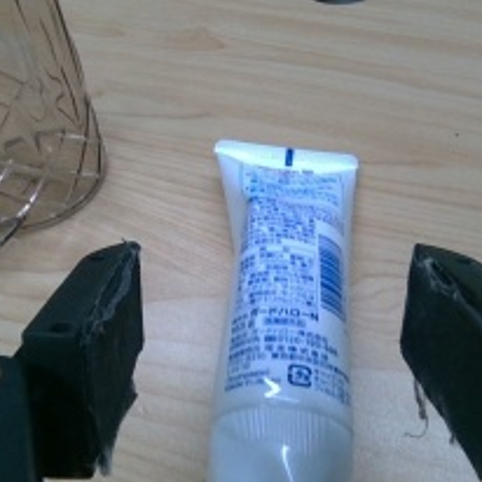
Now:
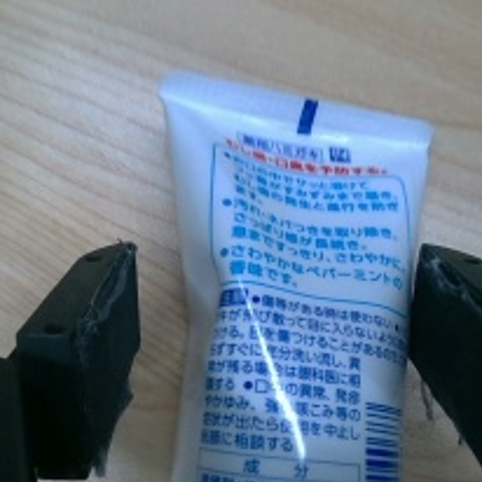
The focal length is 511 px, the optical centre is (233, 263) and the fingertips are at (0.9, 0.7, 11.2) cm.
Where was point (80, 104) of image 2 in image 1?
[174, 172]
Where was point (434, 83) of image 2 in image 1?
[359, 146]
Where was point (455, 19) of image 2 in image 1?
[368, 120]
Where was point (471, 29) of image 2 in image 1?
[377, 123]
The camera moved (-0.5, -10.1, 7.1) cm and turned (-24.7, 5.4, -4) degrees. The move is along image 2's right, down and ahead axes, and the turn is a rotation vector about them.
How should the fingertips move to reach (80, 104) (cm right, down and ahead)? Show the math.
In image 1: (174, 172)
Lens distortion: small
With the camera's turn undone = (174, 172) rotated by (24.7, -5.4, 4) degrees = (123, -104)
Shift in y = -104 − 104 = -208 px
Pixels from centre = -104 − 263 = -367 px
Depth = (focal length × move down − pixels from centre × move ahead) ÷ shift = (511 × (-10.1) − (-367) × 7.1) ÷ (-208) = (-5161.1 − (-2605.7)) ÷ (-208) = -2555.4 ÷ (-208) = 12.3 cm
Right of the camera = (x − centre x) × depth ÷ focal length = (80 − 233) × 12.3 ÷ 511 = -3.7 cm
Down from the camera = (y − centre y) × depth ÷ focal length = (104 − 263) × 12.3 ÷ 511 = -3.8 cm
From the fingertips = (right, down, depth) − fingertips = (-3.7, -3.8, 12.3) − (0.9, 0.7, 11.2) = (-4.6, -4.5, 1.1) cm
Between the fingers? no
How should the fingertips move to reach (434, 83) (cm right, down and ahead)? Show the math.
In image 1: (359, 146)
Lens distortion: small
With the camera's turn undone = (359, 146) rotated by (24.7, -5.4, 4) degrees = (348, -114)
Shift in y = -114 − 83 = -197 px
Pixels from centre = -114 − 263 = -377 px
Depth = (focal length × move down − pixels from centre × move ahead) ÷ shift = (511 × (-10.1) − (-377) × 7.1) ÷ (-197) = (-5161.1 − (-2676.7)) ÷ (-197) = -2484.4 ÷ (-197) = 12.6 cm
Right of the camera = (x − centre x) × depth ÷ focal length = (434 − 233) × 12.6 ÷ 511 = 5.0 cm
Down from the camera = (y − centre y) × depth ÷ focal length = (83 − 263) × 12.6 ÷ 511 = -4.4 cm
From the fingertips = (right, down, depth) − fingertips = (5.0, -4.4, 12.6) − (0.9, 0.7, 11.2) = (4.1, -5.1, 1.4) cm
Between the fingers? no
